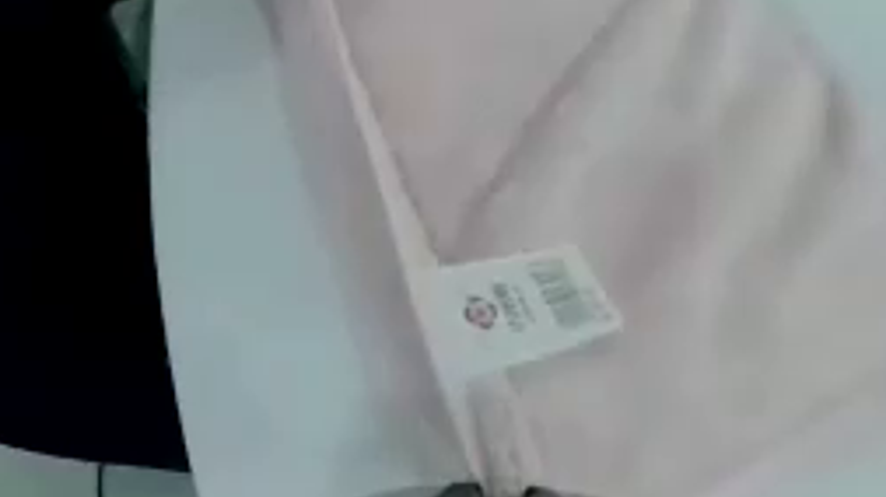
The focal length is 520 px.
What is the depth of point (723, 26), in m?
0.25
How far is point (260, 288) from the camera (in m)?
0.18
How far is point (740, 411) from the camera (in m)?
0.17
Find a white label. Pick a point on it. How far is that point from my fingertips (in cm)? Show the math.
Where the fingertips would meet: pixel (468, 484), depth ~ 10.7 cm
White label: pixel (513, 306), depth ~ 17.8 cm
Forward = object depth - fingertip depth = 17.8 - 10.7 = 7.1 cm
Right of the fingertips ~ 1.1 cm
Down from the fingertips ~ -2.9 cm
Total distance = sqrt(forward**2 + right**2 + down**2) = sqrt(7.1**2 + 1.1**2 + (-2.9)**2) = 7.7 cm
